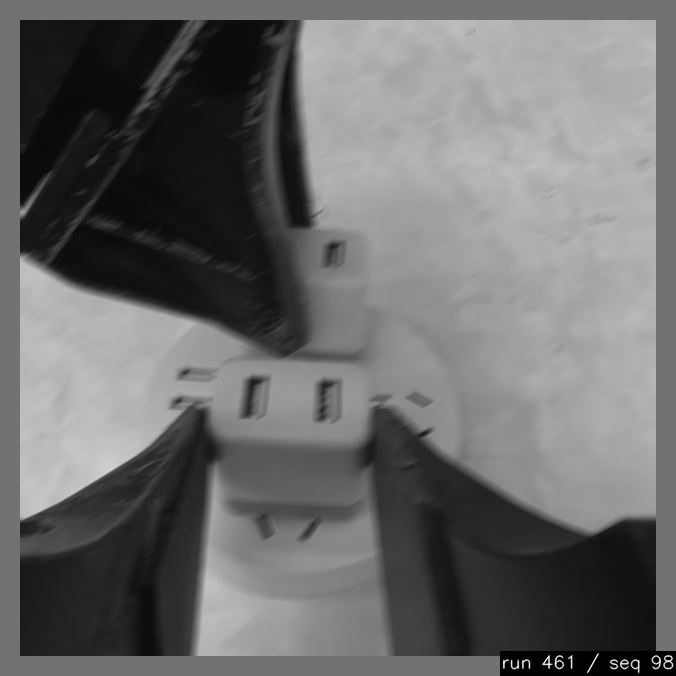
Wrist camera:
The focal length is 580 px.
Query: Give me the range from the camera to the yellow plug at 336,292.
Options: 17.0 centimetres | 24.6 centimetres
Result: 17.0 centimetres
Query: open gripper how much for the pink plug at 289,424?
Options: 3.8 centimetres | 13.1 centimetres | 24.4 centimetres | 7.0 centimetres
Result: 3.8 centimetres
